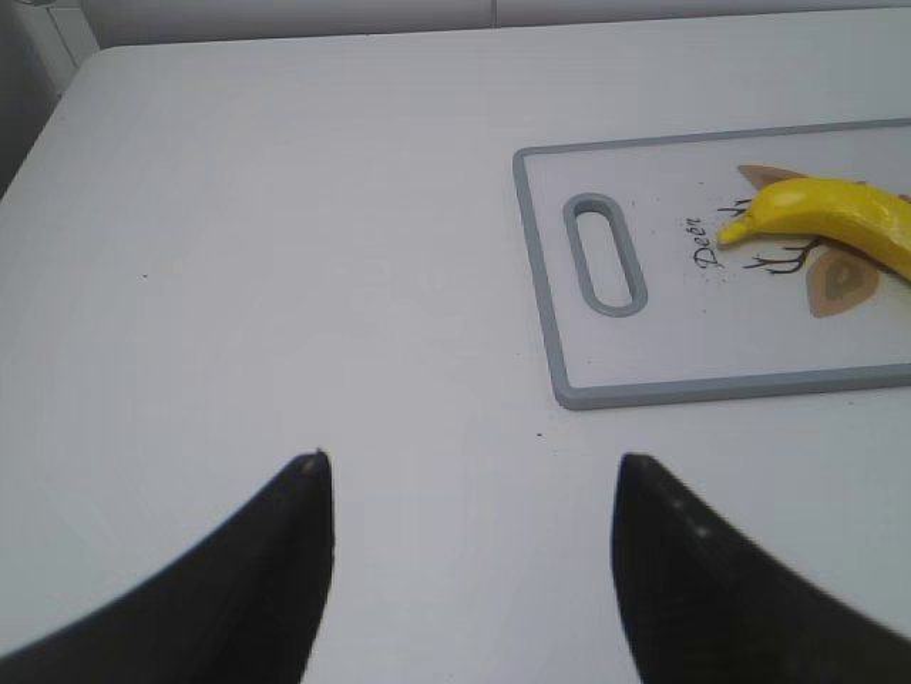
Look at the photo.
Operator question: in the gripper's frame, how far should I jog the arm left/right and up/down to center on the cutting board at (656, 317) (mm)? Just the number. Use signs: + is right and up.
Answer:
116, -73
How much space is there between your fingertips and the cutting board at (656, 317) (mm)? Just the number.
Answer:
328
